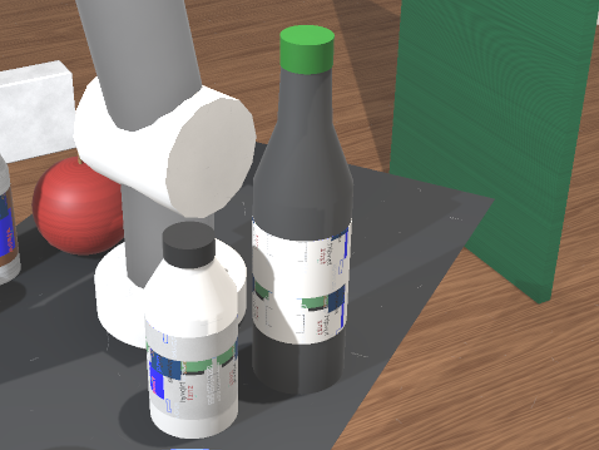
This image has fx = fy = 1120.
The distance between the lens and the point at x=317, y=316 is sixty-eight centimetres.
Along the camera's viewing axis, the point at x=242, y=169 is seventy-two centimetres out.
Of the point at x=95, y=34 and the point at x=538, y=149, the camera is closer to the point at x=95, y=34.
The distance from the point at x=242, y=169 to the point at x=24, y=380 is twenty centimetres.
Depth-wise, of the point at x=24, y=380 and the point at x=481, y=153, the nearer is the point at x=24, y=380.
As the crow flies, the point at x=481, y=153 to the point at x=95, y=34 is one hundred seventy-three centimetres.
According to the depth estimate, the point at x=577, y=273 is two hundred thirty-six centimetres from the camera.
